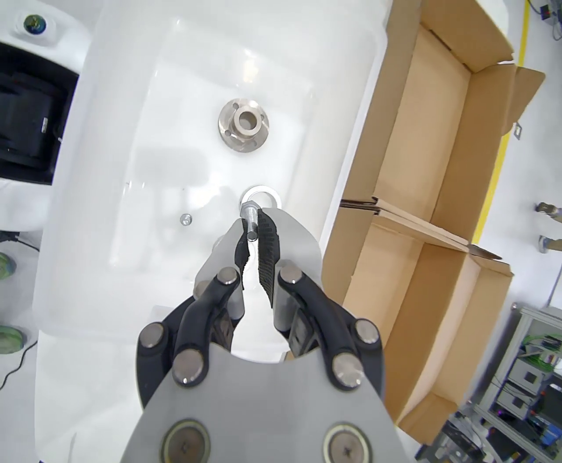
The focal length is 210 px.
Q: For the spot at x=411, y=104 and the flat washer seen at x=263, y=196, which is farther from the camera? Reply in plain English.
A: The spot at x=411, y=104 is farther.
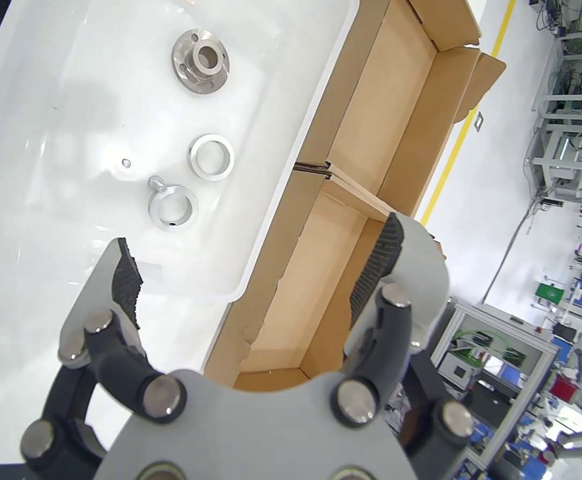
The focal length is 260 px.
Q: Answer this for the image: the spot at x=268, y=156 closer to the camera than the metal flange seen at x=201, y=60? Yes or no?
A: No
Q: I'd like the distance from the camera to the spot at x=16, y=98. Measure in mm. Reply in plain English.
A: It's 161 millimeters away.
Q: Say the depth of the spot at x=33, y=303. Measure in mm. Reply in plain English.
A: Roughly 217 millimeters.
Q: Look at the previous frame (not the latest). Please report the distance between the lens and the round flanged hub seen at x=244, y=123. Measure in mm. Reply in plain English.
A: It's about 220 millimeters away.
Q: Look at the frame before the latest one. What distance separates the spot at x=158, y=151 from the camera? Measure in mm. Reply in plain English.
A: Somewhere near 213 millimeters.
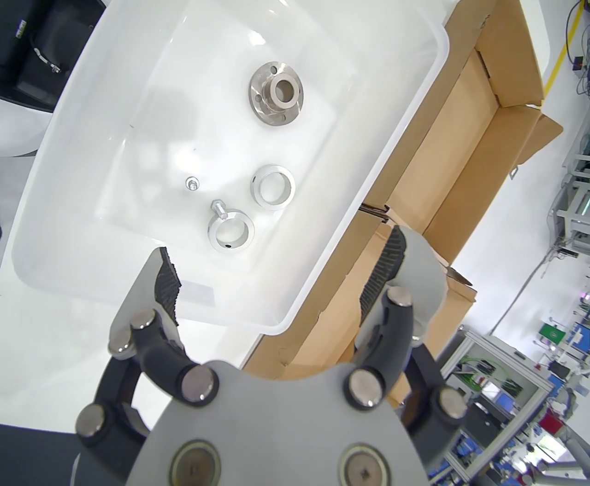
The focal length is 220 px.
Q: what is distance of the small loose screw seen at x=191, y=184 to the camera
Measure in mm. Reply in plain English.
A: About 218 millimeters.
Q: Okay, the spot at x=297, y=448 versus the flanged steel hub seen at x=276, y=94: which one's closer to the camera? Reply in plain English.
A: The spot at x=297, y=448 is closer.
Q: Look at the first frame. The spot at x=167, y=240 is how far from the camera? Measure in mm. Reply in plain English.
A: Its depth is about 230 millimeters.
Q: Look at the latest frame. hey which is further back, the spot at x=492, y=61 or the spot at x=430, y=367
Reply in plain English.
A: The spot at x=492, y=61 sits farther back.
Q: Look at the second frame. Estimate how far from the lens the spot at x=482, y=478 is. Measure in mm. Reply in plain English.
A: Close to 1994 millimeters.
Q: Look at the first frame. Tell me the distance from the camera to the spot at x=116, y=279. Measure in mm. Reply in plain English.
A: Looks like 221 millimeters.
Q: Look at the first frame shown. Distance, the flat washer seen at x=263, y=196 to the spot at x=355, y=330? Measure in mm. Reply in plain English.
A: Around 201 millimeters, point to point.
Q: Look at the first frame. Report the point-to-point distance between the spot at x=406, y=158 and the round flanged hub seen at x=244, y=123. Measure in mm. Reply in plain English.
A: About 251 millimeters, straight-line.
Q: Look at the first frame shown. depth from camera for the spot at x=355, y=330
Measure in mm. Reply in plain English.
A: That's 70 millimeters.
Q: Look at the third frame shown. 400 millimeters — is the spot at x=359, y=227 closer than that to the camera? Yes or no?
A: Yes
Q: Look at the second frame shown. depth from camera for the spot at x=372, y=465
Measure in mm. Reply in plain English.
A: Close to 52 millimeters.
